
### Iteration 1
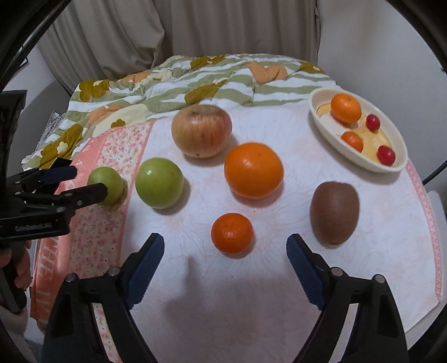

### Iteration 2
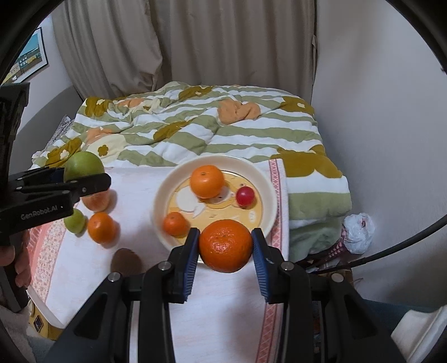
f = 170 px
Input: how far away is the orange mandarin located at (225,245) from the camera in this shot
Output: Estimated at 0.100 meters.
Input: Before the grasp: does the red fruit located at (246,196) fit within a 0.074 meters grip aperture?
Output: Yes
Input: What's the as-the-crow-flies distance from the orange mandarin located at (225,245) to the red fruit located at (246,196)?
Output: roughly 0.175 meters
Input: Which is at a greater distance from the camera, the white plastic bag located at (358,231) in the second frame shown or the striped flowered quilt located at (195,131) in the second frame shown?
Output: the striped flowered quilt
